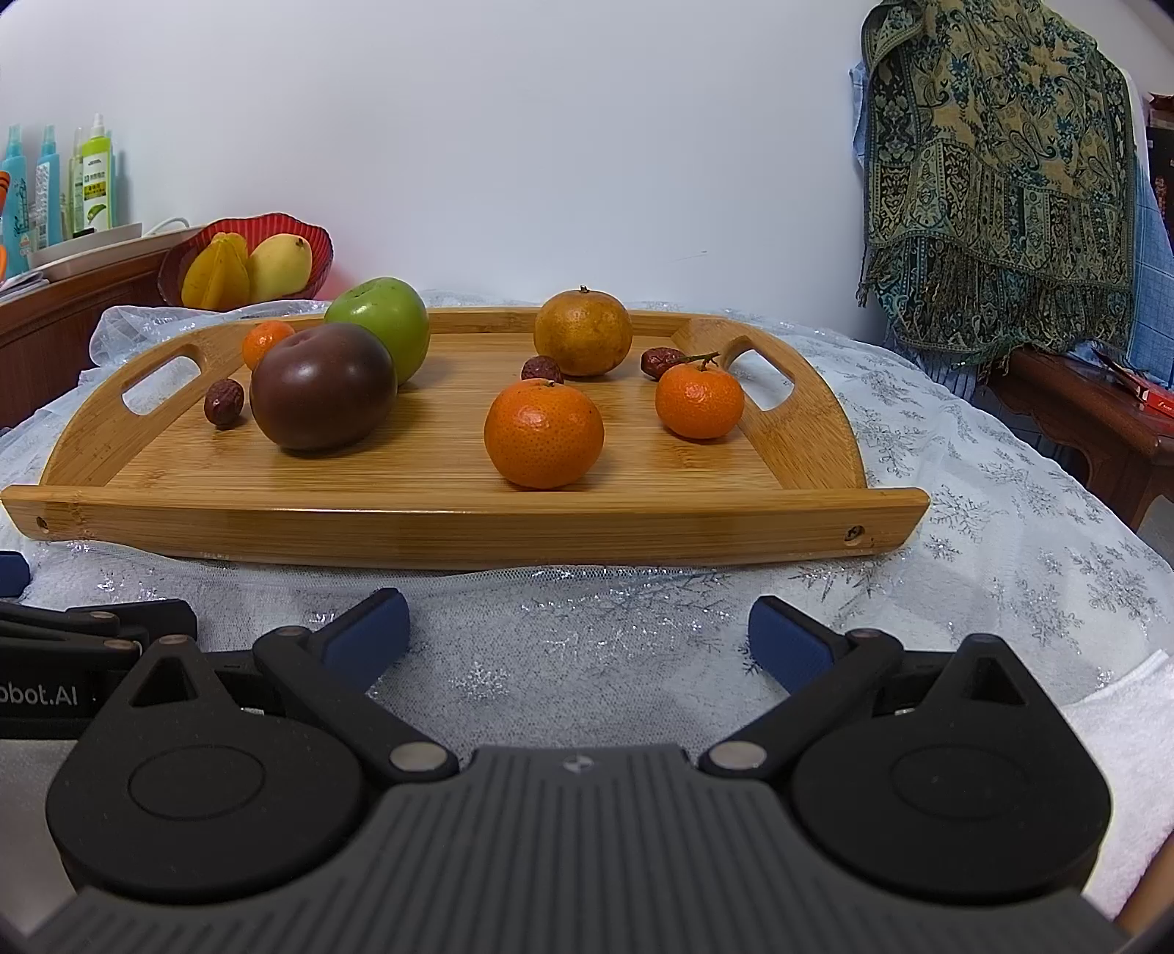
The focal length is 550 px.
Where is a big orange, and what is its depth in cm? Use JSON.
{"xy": [544, 428], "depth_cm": 18.6}
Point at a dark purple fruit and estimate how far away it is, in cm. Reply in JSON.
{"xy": [323, 385], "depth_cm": 19.9}
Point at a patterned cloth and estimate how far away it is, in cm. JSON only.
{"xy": [988, 256], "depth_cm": 55.2}
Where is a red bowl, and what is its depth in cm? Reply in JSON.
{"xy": [173, 286], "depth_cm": 47.0}
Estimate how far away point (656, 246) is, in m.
0.679
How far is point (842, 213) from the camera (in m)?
0.652
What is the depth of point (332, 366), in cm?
20.1
